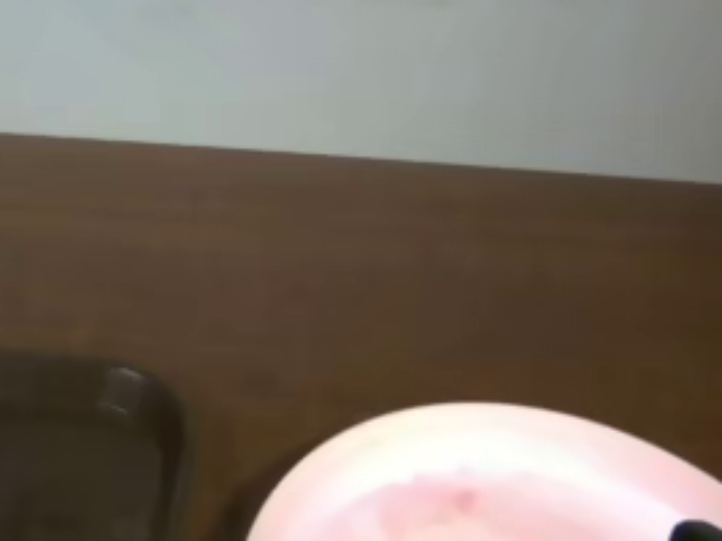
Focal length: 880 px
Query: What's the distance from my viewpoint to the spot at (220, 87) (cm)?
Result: Approx. 60.0 cm.
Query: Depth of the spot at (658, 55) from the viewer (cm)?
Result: Approx. 60.3 cm.
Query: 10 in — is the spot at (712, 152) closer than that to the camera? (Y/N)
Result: N.
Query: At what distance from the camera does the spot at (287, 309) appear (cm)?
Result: Approx. 45.1 cm.
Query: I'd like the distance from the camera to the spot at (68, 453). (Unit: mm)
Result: Approx. 341 mm.
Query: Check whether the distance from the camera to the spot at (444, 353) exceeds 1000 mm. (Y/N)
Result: N.
